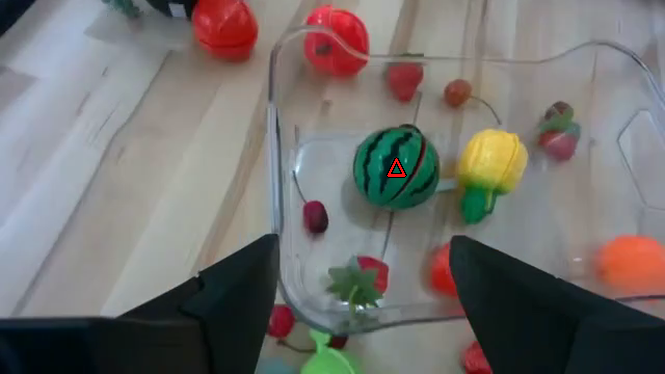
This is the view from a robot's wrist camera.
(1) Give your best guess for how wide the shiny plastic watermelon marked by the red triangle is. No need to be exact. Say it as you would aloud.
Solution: Six centimetres.
